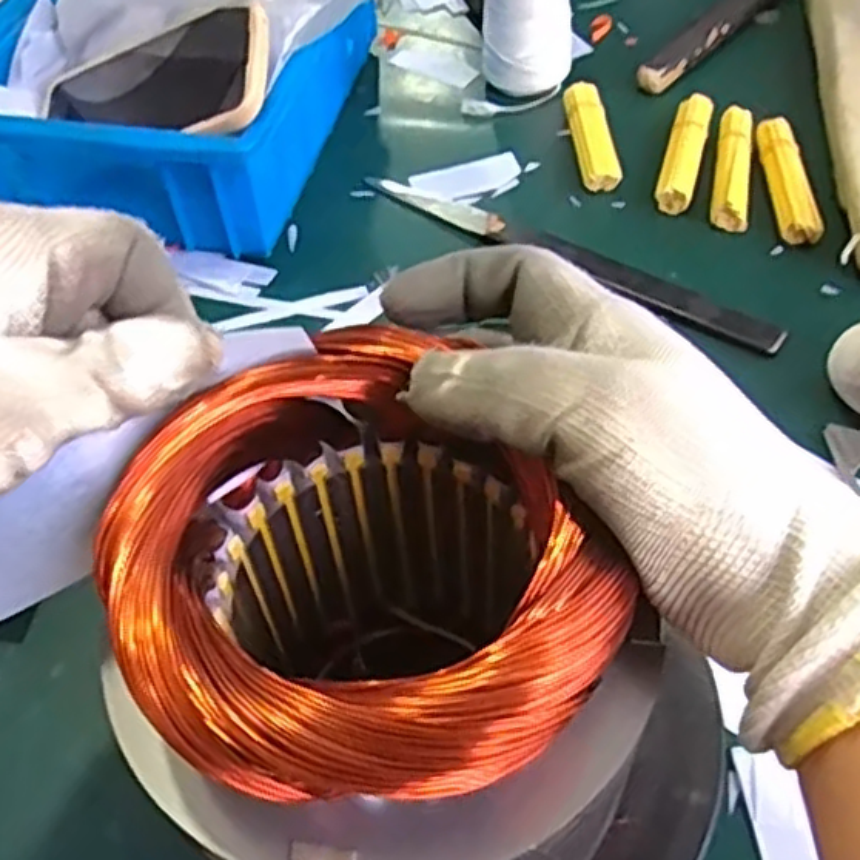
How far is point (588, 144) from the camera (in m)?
0.57
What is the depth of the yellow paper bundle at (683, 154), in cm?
56.5
